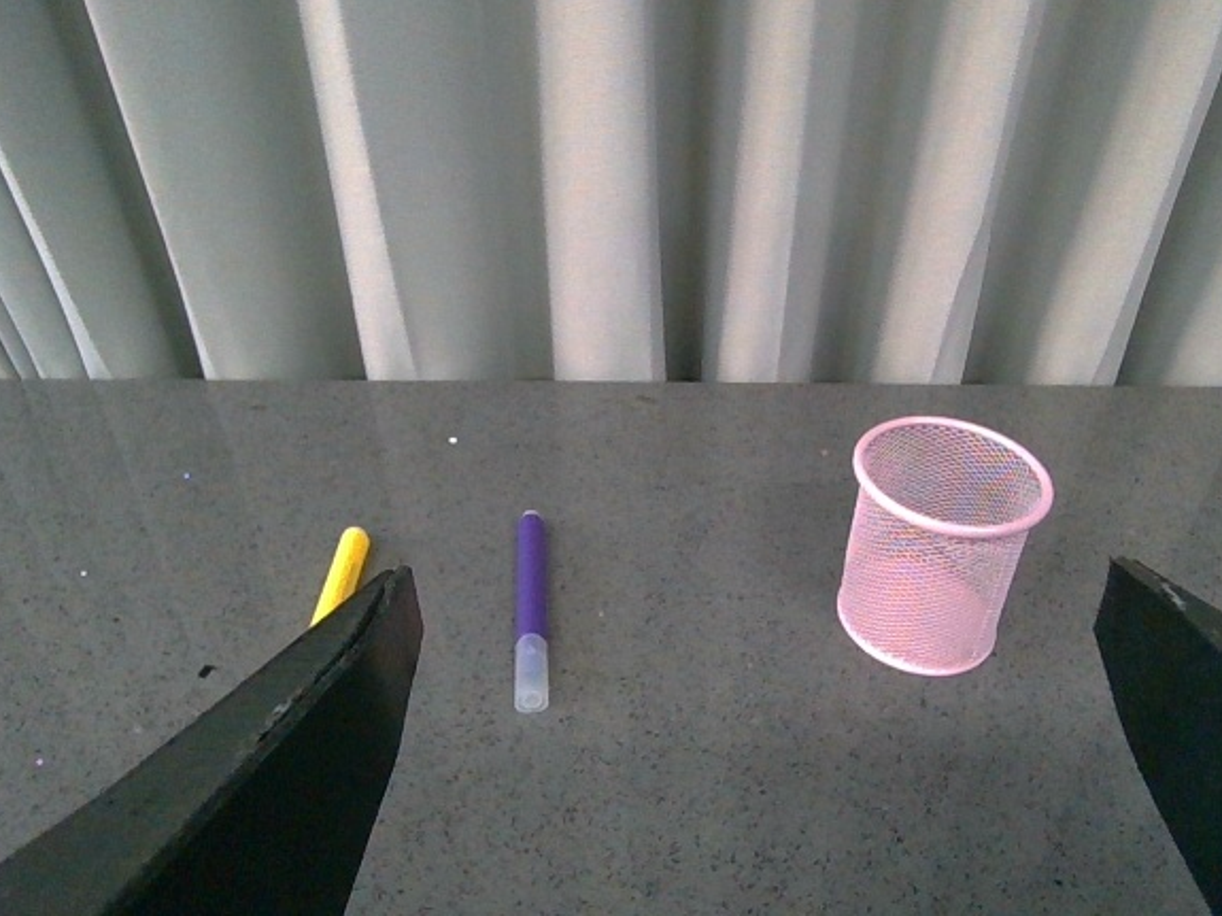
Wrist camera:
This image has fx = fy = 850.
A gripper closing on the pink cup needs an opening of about 7.5 cm.
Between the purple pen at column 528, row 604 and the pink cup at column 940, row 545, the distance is 20.6 cm.
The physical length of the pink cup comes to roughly 12.5 cm.
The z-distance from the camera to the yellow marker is 45.1 cm.
